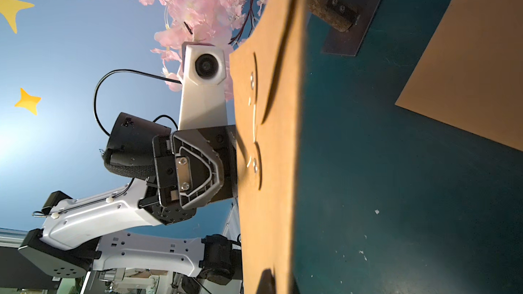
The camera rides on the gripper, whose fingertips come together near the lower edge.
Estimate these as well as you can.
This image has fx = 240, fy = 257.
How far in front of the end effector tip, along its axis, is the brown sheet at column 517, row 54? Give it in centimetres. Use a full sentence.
In the gripper's forward direction, the gap from the tips to the brown sheet at column 517, row 54 measures 20.2 centimetres.
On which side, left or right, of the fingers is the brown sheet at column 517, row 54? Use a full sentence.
To center on the brown sheet at column 517, row 54, the arm must translate right.
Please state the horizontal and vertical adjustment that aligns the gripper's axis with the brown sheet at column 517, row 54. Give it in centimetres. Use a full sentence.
To center the brown sheet at column 517, row 54 on the tool axis, the gripper moves 25.0 centimetres to the right and 5.6 centimetres up.
